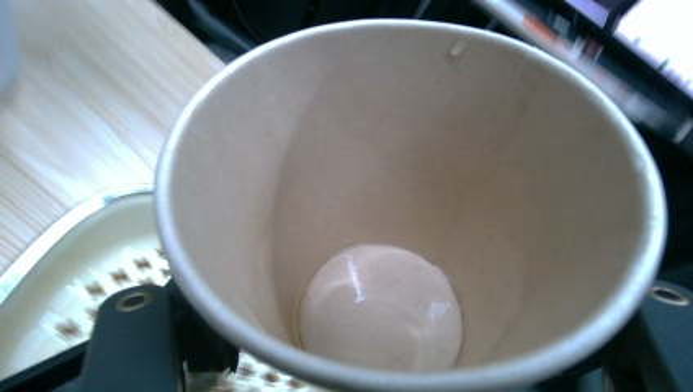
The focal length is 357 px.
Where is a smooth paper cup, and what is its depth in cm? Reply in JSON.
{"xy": [409, 205], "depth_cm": 15.4}
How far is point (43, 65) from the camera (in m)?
0.340
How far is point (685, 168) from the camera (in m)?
1.201
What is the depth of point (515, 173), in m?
0.103
